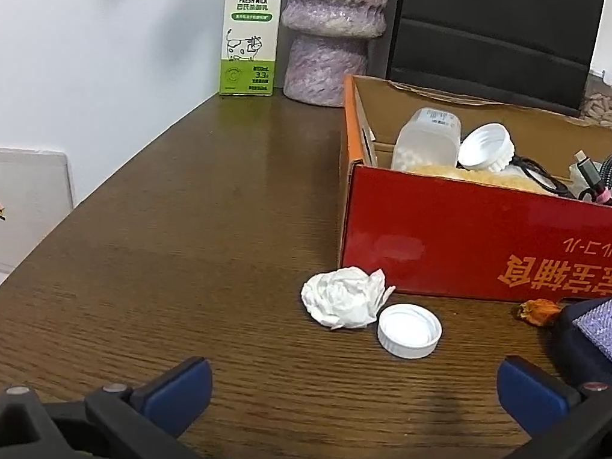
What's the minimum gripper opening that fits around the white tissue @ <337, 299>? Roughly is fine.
3 cm.

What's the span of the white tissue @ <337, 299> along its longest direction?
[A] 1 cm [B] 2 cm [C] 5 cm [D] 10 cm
C

